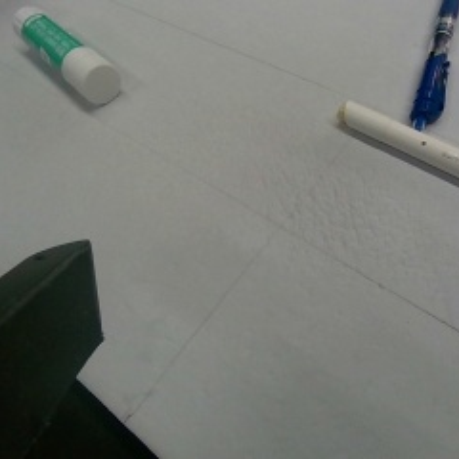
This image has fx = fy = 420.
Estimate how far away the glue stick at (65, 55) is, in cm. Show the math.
Actual span ~ 2.1 cm
Endpoints: (56, 67), (77, 40)
Span in the image = sqrt((77 - 56)**2 + (67 - 40)**2) = 34 px
Depth = focal length * actual span / span in the image = 420 * 2.1 / 34 = 25.9 cm
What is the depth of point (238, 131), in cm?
23.8
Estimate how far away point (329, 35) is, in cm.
27.1
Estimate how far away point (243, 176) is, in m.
0.22
